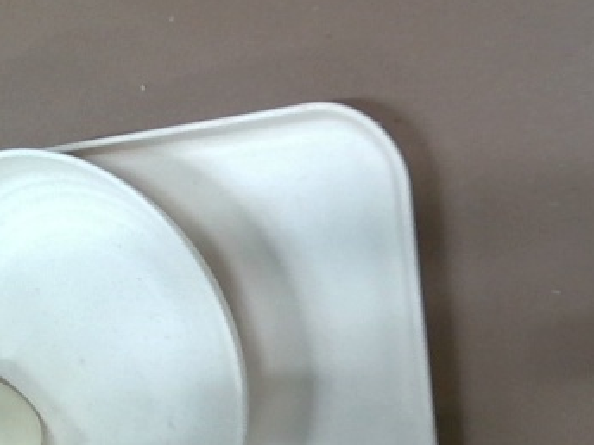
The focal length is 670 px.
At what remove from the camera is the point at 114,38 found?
305 mm

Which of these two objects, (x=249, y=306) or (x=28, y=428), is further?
(x=28, y=428)

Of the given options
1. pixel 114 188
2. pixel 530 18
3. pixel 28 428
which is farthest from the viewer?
pixel 28 428

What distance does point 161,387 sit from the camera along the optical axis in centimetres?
30.9

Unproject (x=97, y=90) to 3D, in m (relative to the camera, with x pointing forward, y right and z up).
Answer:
(0.312, -0.088, 0.058)

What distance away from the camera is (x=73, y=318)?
0.327 meters

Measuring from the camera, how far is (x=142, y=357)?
312 millimetres

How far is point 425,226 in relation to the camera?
254 mm

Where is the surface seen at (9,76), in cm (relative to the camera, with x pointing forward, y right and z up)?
(33.2, -13.4, 6.8)

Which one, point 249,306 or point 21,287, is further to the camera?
point 21,287

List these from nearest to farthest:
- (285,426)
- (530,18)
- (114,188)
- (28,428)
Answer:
1. (530,18)
2. (285,426)
3. (114,188)
4. (28,428)

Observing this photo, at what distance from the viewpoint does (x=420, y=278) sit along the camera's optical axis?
0.839ft

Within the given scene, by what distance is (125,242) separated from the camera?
1.015 ft

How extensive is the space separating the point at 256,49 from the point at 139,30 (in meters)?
0.057

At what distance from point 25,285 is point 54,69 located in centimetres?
10.3

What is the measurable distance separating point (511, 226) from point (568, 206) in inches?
0.84

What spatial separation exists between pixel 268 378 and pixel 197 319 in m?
0.041

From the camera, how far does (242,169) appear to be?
0.281 metres

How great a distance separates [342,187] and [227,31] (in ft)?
0.265

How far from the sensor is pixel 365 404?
0.877 ft

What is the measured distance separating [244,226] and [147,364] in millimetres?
84

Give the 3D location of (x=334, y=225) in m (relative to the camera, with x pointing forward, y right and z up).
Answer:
(0.265, 0.015, -0.001)
